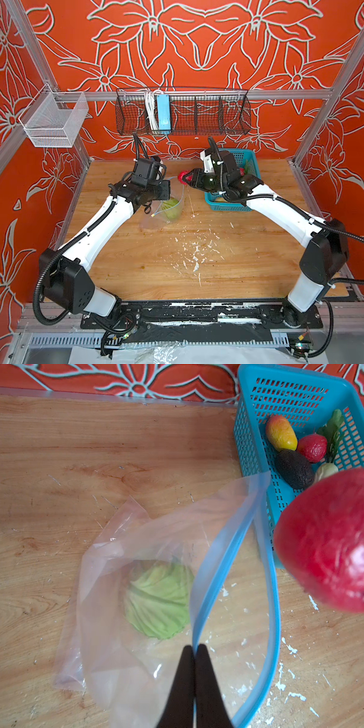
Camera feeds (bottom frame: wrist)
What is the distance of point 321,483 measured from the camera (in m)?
0.088

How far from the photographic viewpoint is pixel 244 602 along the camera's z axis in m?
0.344

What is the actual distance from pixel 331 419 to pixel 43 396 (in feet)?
1.788

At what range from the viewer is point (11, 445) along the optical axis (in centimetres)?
33.0

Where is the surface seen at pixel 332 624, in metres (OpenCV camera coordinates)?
(0.278, 0.135, 0.366)

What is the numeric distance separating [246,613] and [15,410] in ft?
1.621

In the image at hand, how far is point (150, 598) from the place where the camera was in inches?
10.58

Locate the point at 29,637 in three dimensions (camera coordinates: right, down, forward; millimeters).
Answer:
(-195, 110, 278)

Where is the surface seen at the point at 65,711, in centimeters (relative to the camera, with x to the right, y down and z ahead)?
(-14.3, 19.0, 26.7)

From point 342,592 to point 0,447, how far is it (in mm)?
451

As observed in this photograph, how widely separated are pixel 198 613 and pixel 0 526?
33.4 centimetres

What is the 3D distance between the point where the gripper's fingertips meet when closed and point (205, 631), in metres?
0.239

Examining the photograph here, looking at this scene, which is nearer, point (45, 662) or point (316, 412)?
point (45, 662)

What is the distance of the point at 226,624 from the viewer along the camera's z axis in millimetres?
329

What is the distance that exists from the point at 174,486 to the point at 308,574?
0.314m

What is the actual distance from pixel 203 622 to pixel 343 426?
51.0 centimetres

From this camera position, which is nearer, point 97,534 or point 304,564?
point 304,564

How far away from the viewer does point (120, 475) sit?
1.161 feet

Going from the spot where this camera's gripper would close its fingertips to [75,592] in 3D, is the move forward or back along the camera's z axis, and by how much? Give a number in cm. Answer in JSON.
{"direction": "forward", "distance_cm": 20.4}

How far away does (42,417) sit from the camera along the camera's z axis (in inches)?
13.78

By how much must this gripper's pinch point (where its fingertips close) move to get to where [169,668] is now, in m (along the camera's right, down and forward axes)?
(-0.022, 0.116, 0.205)

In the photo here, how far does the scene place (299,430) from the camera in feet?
1.499

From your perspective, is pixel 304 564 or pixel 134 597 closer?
pixel 304 564

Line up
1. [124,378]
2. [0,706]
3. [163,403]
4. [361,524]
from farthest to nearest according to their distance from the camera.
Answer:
[163,403] > [124,378] > [0,706] > [361,524]

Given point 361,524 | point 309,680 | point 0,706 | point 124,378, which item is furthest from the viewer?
point 124,378

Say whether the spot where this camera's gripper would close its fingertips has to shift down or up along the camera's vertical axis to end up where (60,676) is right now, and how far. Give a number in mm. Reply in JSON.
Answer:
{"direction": "down", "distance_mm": 107}

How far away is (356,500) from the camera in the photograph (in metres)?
0.075
